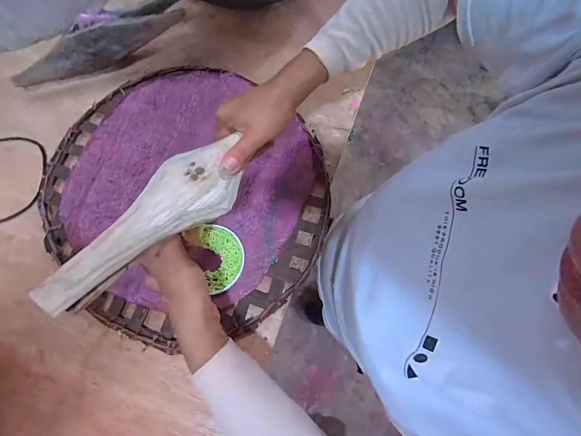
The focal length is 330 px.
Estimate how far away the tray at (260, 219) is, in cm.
45.3
